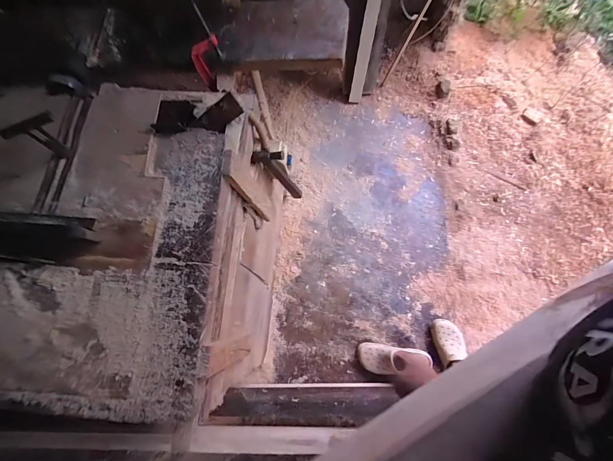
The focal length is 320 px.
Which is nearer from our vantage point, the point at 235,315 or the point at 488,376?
the point at 488,376

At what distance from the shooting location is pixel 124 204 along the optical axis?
73.5 centimetres

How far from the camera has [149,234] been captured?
0.712m

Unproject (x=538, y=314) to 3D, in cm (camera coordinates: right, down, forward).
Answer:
(43.2, 15.7, 59.8)

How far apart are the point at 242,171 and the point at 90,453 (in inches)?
53.55

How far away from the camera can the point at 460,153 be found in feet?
5.261

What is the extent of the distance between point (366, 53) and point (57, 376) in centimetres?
169.0

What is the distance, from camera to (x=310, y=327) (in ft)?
4.617

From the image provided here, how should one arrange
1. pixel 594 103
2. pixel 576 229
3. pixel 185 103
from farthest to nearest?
pixel 594 103, pixel 576 229, pixel 185 103

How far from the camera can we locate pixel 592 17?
1879 mm

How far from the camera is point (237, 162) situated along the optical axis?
0.770 meters

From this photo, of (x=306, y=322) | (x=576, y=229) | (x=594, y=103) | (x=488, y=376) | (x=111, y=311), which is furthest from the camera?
(x=594, y=103)

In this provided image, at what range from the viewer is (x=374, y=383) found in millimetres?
1330

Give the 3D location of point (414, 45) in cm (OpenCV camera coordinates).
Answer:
(56.6, -97.0, 169.0)

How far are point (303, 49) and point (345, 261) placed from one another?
0.875 meters

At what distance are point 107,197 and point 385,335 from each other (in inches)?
45.82

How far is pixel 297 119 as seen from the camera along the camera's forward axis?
1.675 metres

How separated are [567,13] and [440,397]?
7.791ft

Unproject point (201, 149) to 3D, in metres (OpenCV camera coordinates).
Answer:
(-0.249, -0.190, 0.760)

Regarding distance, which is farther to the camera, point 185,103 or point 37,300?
point 185,103

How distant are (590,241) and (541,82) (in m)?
0.894

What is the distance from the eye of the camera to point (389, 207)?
1.543 metres

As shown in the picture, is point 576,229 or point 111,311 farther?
point 576,229
